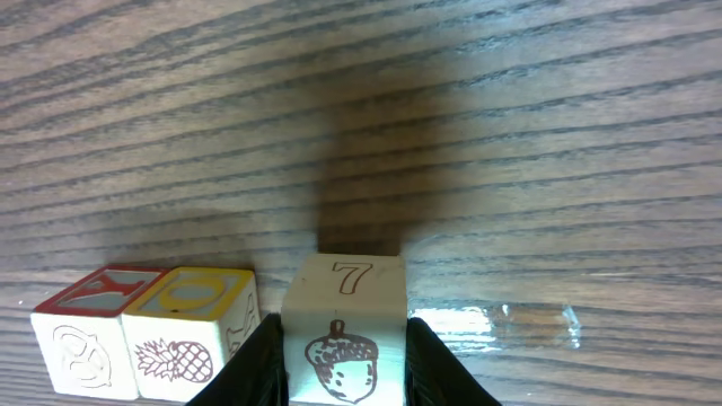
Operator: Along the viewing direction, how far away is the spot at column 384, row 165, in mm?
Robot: 111 millimetres
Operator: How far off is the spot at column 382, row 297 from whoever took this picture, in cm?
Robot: 9.1 centimetres
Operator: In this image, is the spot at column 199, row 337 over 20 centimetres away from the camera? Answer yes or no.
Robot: no
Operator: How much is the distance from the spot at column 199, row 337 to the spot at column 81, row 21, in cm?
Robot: 10.1 centimetres
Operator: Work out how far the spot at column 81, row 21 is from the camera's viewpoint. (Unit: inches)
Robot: 4.3 inches
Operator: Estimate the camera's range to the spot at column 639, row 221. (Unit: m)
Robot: 0.106 metres
